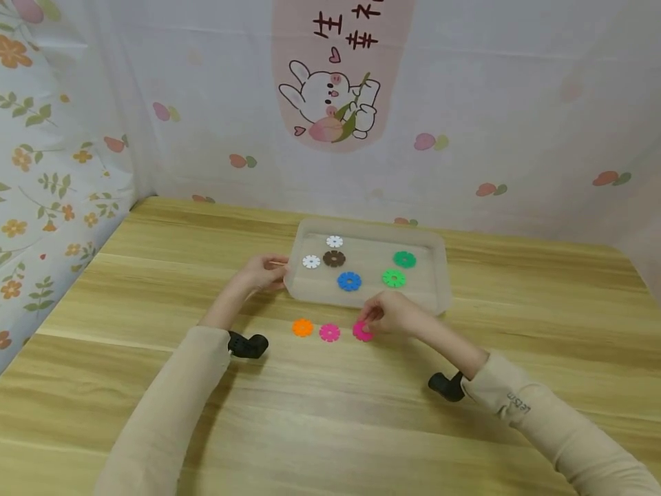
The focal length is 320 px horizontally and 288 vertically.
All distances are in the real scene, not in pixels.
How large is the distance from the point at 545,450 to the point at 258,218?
575mm

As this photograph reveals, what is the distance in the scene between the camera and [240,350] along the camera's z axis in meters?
0.405

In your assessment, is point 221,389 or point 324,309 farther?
point 324,309

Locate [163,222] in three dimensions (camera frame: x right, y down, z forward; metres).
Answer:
(-0.336, -0.058, 0.633)

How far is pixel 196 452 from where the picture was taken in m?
0.384

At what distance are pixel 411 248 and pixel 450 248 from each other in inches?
3.58

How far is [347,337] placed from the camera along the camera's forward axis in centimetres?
50.3

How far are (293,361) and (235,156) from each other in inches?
15.66

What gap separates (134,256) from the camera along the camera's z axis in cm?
57.1

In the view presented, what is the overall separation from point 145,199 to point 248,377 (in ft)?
1.575

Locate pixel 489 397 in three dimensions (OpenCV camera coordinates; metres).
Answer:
(0.166, 0.173, 0.346)

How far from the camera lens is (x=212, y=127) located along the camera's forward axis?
0.530m

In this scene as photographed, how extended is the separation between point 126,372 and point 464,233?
658 millimetres

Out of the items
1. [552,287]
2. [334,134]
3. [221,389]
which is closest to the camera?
[221,389]

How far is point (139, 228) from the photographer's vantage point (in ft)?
2.010

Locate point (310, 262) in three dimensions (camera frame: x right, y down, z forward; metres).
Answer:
(-0.038, 0.029, 0.591)

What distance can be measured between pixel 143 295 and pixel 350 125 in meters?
0.457

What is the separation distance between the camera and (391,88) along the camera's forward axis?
451 millimetres

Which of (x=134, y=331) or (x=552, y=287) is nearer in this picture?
(x=134, y=331)

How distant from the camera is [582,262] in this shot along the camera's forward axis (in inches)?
24.90

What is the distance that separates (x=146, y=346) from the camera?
468 mm

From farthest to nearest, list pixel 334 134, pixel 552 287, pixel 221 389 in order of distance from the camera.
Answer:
pixel 552 287 > pixel 334 134 > pixel 221 389

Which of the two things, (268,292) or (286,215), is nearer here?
(268,292)
